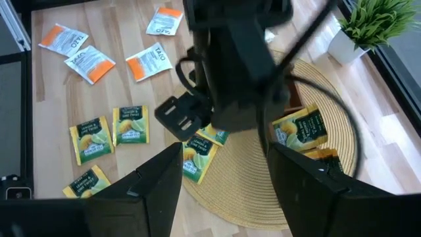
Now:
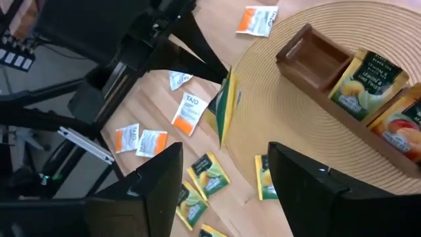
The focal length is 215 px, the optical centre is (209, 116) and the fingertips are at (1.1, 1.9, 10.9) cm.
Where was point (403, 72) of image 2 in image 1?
[326, 136]
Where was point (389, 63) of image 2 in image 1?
[322, 125]
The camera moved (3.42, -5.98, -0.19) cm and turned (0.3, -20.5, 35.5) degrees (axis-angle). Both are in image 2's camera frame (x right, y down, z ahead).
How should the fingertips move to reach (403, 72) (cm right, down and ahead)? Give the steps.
Match in image 1: (326, 136)
Lens distortion: small
With the camera's turn undone = (326, 136) rotated by (-0.3, 20.5, -35.5) degrees = (436, 20)
Disparity in y = 20 - 72 = -52 px
Pixels from centre = 20 - 116 = -96 px
Depth = (focal length * move down - pixels from centre * move ahead) / disparity = (215 * (-5.98) - (-96) * (-0.19)) / (-52) = (-1285.7 - 18.24) / (-52) = -1303.94 / (-52) = 25.1 cm
Right of the camera: about 23.0 cm
Down from the camera: about -5.2 cm
Offset = (right, down, depth) - fingertips = (23.0, -5.2, 25.1) - (1.1, 1.9, 10.9) = (21.9, -7.1, 14.2) cm
Is that point where the fingertips would close? no
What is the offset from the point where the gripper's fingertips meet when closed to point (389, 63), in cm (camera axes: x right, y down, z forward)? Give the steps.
Match in image 1: (322, 125)
Lens distortion: small
With the camera's turn undone = (322, 125) rotated by (-0.3, 20.5, -35.5) degrees = (421, 13)
Disparity in y = 13 - 63 = -50 px
Pixels from centre = 13 - 116 = -103 px
Depth = (focal length * move down - pixels from centre * move ahead) / disparity = (215 * (-5.98) - (-103) * (-0.19)) / (-50) = (-1285.7 - 19.57) / (-50) = -1305.27 / (-50) = 26.1 cm
Right of the camera: about 22.1 cm
Down from the camera: about -6.5 cm
Offset = (right, down, depth) - fingertips = (22.1, -6.5, 26.1) - (1.1, 1.9, 10.9) = (21.0, -8.4, 15.2) cm
Is that point where the fingertips would close? no
